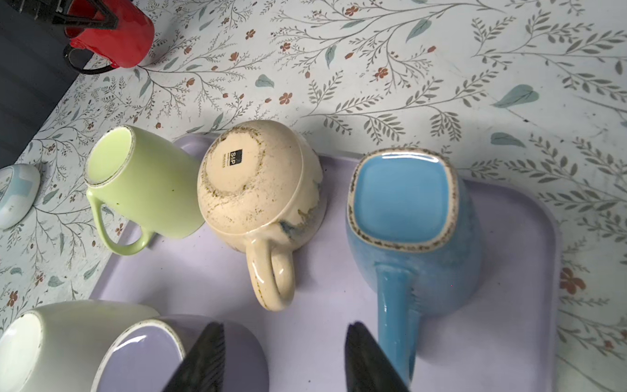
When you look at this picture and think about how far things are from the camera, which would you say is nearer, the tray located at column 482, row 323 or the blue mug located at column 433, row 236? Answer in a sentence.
Pretty sure it's the blue mug.
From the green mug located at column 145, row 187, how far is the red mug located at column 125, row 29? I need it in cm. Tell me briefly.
Approximately 26.9 centimetres.
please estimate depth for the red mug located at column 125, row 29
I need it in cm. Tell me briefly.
About 38.6 centimetres from the camera.
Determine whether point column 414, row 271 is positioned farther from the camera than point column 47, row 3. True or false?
false
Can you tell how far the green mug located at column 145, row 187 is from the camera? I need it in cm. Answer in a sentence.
It's 25.7 centimetres away.
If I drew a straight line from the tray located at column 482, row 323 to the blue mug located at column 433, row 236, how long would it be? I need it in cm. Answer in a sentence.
I get 10.8 centimetres.
